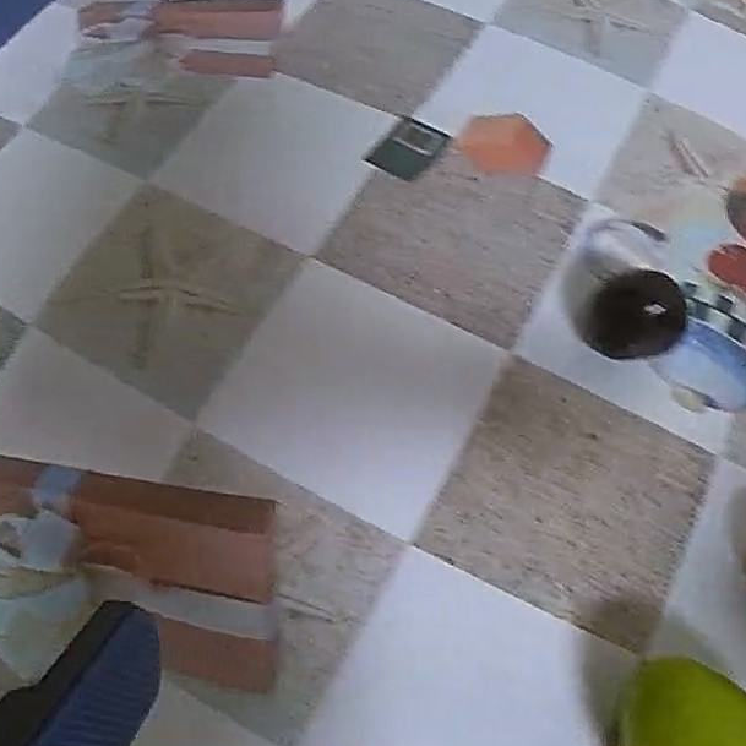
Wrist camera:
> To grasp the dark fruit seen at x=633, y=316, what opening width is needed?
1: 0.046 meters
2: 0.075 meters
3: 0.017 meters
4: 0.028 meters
4: 0.028 meters
